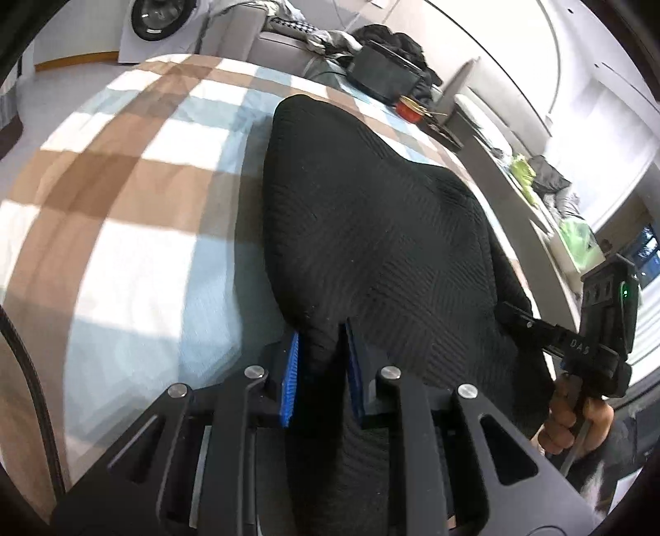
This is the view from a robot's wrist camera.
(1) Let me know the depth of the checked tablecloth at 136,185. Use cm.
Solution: 15.2 centimeters from the camera.
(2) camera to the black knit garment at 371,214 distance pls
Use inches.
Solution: Roughly 7.7 inches from the viewpoint.
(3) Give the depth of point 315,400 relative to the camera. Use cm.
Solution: 10.7 centimeters.
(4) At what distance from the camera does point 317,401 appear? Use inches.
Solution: It's 4.2 inches away.
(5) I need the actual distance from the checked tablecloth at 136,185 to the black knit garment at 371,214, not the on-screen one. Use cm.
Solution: 18.9 centimeters or so.
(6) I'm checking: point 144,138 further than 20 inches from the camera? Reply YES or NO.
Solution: NO
